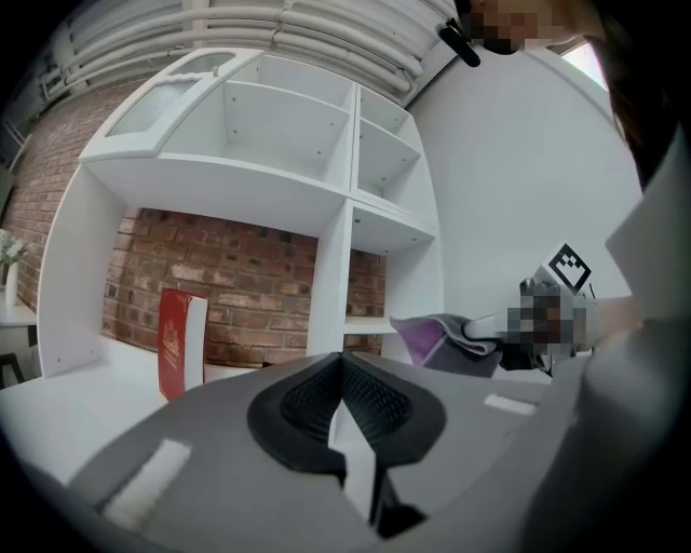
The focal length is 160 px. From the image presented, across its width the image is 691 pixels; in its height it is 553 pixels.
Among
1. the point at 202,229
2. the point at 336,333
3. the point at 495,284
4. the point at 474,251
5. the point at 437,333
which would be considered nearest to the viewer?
the point at 437,333

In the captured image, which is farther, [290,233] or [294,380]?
[290,233]

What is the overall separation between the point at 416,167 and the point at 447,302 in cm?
60.6

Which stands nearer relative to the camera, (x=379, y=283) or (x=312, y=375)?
(x=312, y=375)

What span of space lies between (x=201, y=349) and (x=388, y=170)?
2.693 feet

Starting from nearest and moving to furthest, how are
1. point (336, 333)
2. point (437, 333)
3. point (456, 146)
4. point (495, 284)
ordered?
point (437, 333) < point (336, 333) < point (495, 284) < point (456, 146)

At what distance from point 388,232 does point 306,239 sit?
30.8 centimetres

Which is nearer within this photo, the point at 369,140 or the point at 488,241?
the point at 369,140

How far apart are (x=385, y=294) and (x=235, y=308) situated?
1.678 feet

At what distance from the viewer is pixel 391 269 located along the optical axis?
0.571m

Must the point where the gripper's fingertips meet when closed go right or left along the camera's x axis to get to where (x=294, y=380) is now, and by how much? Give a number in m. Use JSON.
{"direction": "left", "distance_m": 0.032}

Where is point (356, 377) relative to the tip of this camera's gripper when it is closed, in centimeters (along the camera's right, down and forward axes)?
(0.0, 0.9, -2.2)

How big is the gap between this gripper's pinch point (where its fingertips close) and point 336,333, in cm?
16.3

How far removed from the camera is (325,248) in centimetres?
40.2

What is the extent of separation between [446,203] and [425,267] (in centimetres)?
58.1

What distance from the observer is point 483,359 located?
146mm

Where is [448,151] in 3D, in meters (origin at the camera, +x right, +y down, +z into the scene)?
(0.621, -0.730, 0.731)

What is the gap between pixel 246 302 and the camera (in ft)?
1.549

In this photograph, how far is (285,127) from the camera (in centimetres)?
41.3

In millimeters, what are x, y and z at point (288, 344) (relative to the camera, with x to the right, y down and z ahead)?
(-186, 235, 509)

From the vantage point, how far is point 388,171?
0.592m

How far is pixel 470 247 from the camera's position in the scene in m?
0.624

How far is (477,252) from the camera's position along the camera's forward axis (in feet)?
1.931

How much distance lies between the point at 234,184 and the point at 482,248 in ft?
2.863

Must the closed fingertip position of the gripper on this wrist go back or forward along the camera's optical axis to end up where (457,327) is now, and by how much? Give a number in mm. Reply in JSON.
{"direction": "forward", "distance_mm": 73}

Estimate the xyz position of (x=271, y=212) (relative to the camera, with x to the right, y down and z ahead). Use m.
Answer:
(-0.186, -0.161, 0.384)

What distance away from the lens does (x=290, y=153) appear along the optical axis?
521mm
